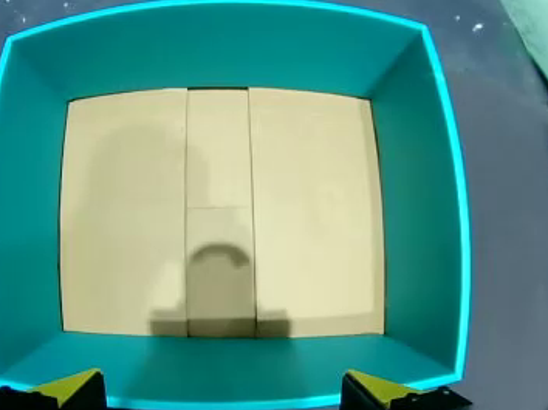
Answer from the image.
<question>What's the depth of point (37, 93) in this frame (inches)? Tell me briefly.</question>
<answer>The photo places point (37, 93) at a depth of 9.8 inches.</answer>
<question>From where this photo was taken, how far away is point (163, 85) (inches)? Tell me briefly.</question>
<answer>The distance from the camera to point (163, 85) is 13.0 inches.</answer>
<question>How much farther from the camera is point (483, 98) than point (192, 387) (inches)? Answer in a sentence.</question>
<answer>The depth of point (483, 98) exceeds that of point (192, 387) by 8.5 inches.</answer>
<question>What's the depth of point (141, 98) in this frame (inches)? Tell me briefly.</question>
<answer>Point (141, 98) has a depth from the camera of 13.0 inches.</answer>
